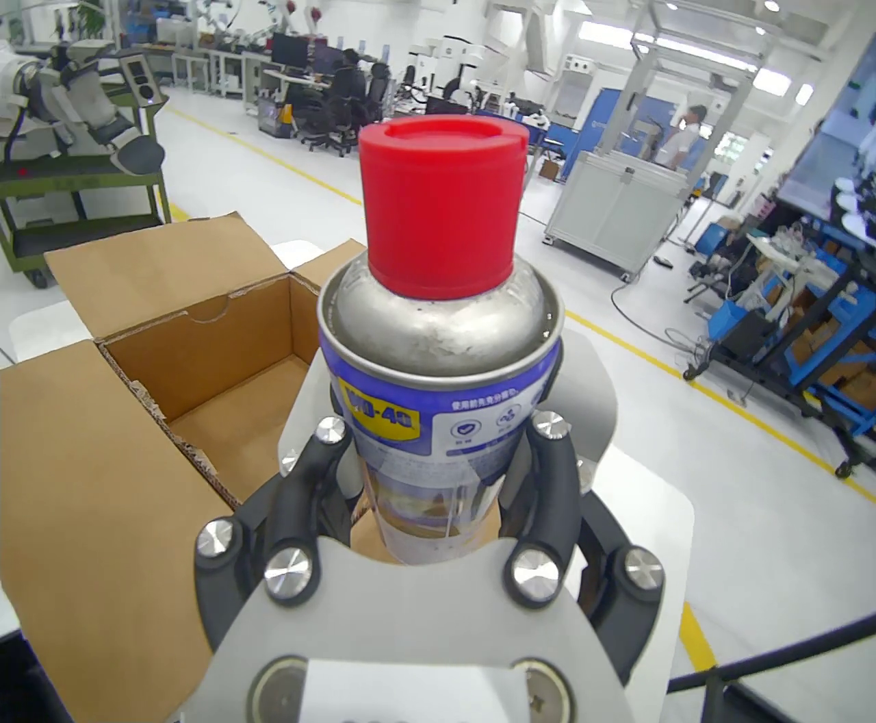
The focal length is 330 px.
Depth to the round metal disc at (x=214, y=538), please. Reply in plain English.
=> The estimated depth of the round metal disc at (x=214, y=538) from the camera is 7 centimeters.
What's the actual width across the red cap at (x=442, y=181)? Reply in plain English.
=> The physical width of the red cap at (x=442, y=181) comes out to 3 centimeters.
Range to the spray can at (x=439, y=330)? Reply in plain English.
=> In this image, the depth of the spray can at (x=439, y=330) is roughly 7 centimeters.
